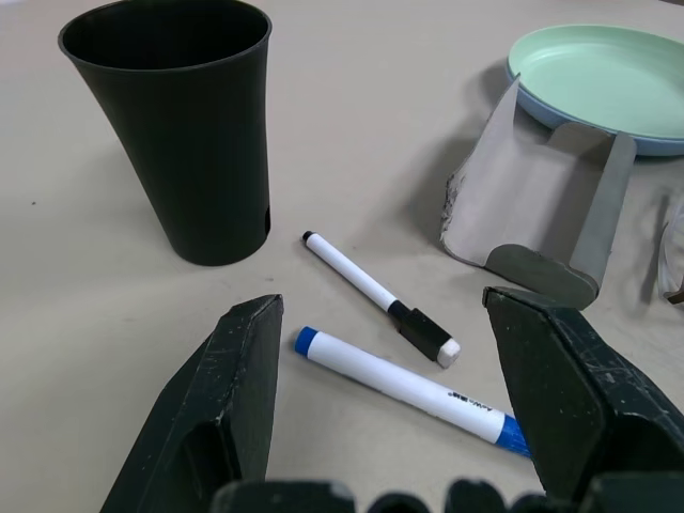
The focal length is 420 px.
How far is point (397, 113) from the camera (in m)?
0.32
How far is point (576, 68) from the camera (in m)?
0.37
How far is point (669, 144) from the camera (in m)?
0.27
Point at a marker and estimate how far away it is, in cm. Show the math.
Position in the image: (395, 382)
Opposite edges: (410, 404), (421, 377)
Span in the image = sqrt((421 - 410)^2 + (404 - 377)^2) = 29 px
True span ≈ 1.1 cm
Distance = focal length * true span / span in the image = 420 * 1.1 / 29 = 15.9 cm
